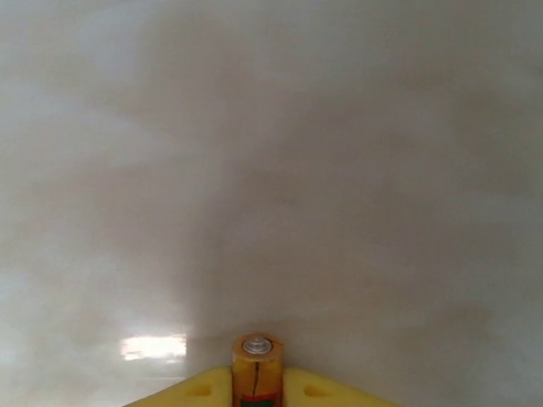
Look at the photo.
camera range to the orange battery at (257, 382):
8.1 cm
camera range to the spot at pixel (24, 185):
8.8 cm
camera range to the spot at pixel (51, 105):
8.4 cm
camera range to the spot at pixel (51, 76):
8.2 cm
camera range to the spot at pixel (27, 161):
8.7 cm
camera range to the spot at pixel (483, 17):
7.1 cm
